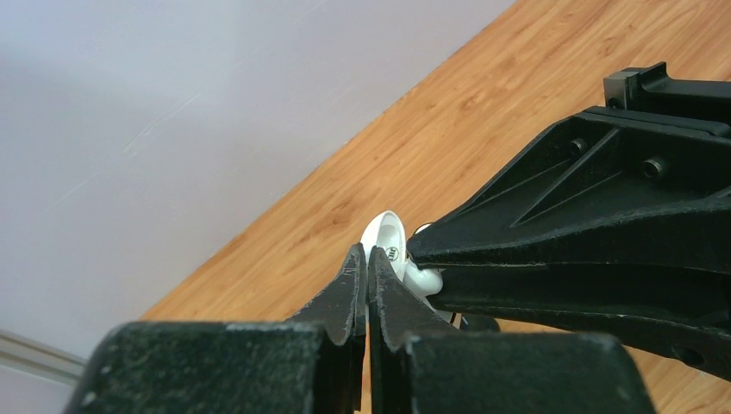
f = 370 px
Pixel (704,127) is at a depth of 3.9 inches.
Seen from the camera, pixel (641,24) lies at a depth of 24.0 inches.
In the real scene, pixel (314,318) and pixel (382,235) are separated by 3.0 inches, point to point.
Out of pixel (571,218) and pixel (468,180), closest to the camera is pixel (571,218).
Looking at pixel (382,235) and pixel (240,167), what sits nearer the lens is pixel (382,235).
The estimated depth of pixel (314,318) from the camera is 3.1 inches.
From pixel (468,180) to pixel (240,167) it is 15.1 inches.
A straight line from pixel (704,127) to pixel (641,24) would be 26.9 inches long.
